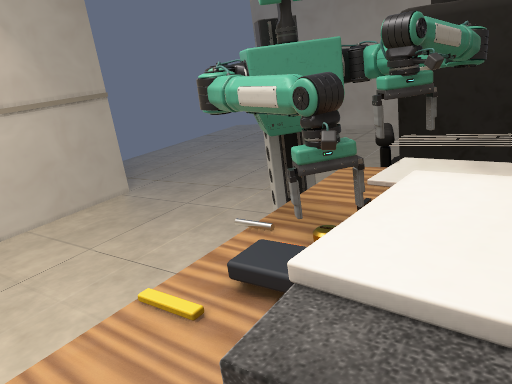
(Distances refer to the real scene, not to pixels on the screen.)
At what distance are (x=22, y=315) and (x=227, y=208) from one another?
166.8 cm

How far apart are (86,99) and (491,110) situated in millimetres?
3492

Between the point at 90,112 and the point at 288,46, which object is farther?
the point at 90,112

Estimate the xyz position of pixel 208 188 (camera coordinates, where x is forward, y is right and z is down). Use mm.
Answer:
(4056, -473, -35)

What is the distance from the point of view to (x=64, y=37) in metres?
3.67

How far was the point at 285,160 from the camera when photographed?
1.65 meters

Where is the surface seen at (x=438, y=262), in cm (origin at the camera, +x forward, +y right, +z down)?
(32.4, 14.5, 5.6)

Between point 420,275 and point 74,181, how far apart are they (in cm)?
398.6

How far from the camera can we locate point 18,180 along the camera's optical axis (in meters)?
3.44

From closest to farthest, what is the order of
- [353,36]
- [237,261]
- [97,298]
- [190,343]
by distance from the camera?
[190,343] < [237,261] < [97,298] < [353,36]

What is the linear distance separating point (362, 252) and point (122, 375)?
13.71 inches

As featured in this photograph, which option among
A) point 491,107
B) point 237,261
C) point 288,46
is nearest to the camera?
point 237,261

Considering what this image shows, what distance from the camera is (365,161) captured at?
423.4cm

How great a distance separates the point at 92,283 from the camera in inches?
95.57

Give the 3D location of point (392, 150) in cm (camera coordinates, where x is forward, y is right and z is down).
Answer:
(452.3, 151.5, -46.1)

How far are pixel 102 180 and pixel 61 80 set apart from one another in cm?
100.2

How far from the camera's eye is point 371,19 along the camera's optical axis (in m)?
5.42

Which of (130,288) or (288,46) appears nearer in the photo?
(288,46)

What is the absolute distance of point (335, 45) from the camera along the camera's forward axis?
1.35 metres

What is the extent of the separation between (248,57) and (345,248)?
3.511 feet

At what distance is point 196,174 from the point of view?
184.31 inches

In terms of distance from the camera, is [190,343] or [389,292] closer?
[389,292]

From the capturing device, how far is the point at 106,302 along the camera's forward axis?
7.195 ft
